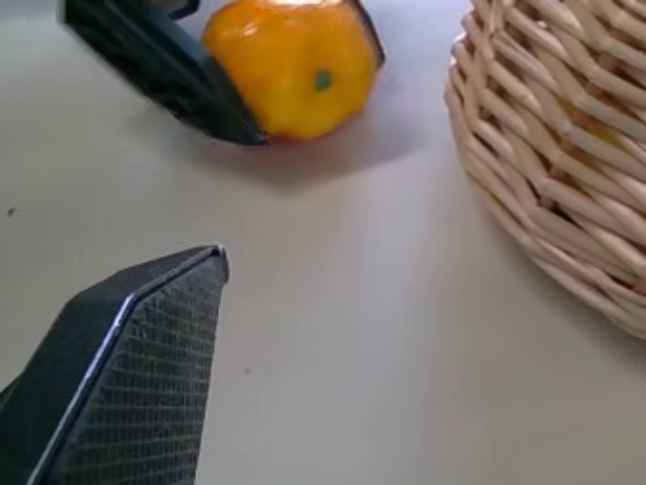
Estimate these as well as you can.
the surface at <169, 45> z-depth (cm):
23.9
the surface at <639, 380> or the surface at <600, 31> in front:
surface at <600, 31>
which farther the surface at <183, 378> vs the surface at <510, 181>:
surface at <510, 181>
point-to-point distance the surface at <183, 378>–the surface at <600, 31> (cm):
13.1
estimated depth of the surface at <54, 370> (cm):
6.9
the surface at <54, 370> to the surface at <367, 58> straight line (cm):
20.7
